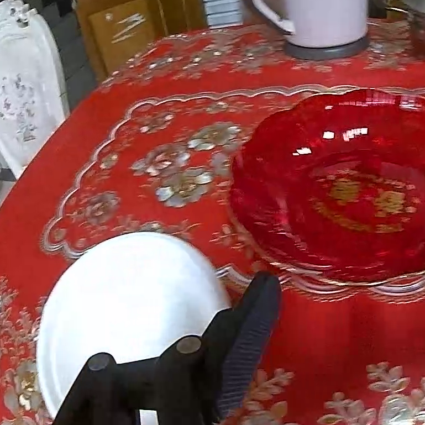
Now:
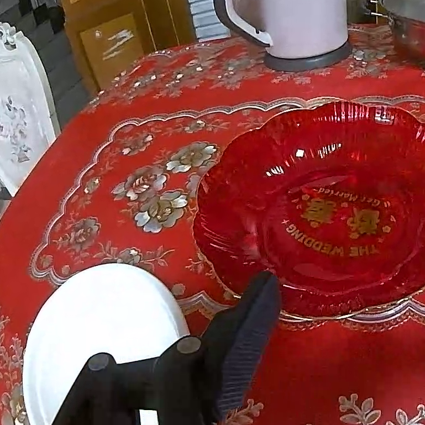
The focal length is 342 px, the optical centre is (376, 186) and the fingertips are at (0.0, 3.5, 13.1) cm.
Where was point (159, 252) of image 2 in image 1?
[183, 226]
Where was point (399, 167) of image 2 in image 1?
[422, 153]
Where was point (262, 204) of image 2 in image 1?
[290, 182]
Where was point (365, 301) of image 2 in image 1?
[392, 275]
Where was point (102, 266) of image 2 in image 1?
[128, 236]
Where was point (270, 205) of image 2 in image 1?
[297, 184]
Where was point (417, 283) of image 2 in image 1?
out of view
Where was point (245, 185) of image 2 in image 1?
[274, 163]
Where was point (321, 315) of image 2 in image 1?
[351, 286]
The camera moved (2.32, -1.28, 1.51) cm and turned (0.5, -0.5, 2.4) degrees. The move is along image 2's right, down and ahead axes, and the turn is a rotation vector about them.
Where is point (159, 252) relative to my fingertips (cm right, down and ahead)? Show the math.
In image 1: (183, 226)
Lens distortion: too large to triangulate
Estimated depth ~ 24.5 cm
Right of the camera ~ -18.5 cm
Down from the camera ~ 5.6 cm
Offset = (right, down, depth) - fingertips = (-18.5, 5.6, 24.5) - (0.0, 3.5, 13.1) = (-18.5, 2.1, 11.4) cm
Between the fingers? no
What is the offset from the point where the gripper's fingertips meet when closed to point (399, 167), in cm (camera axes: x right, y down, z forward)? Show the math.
In image 1: (422, 153)
Lens distortion: small
Without the rotation = (422, 153) rotated by (-0.5, 0.5, -2.4) degrees = (424, 154)
Shift in x = 424 - 399 = 25 px
Pixels from centre = 424 - 376 = 48 px
Depth = (focal length * move right - pixels from centre * move ahead) / shift = (342 * 2.32 - 48 * 1.51) / 25 = (793.44 - 72.48) / 25 = 720.96 / 25 = 28.8 cm
Right of the camera = (x - centre x) * depth / focal length = (399 - 376) * 28.8 / 342 = 1.9 cm
Down from the camera = (y - centre y) * depth / focal length = (167 - 186) * 28.8 / 342 = -1.6 cm
Offset = (right, down, depth) - fingertips = (1.9, -1.6, 28.8) - (0.0, 3.5, 13.1) = (1.9, -5.1, 15.7) cm
Between the fingers? no
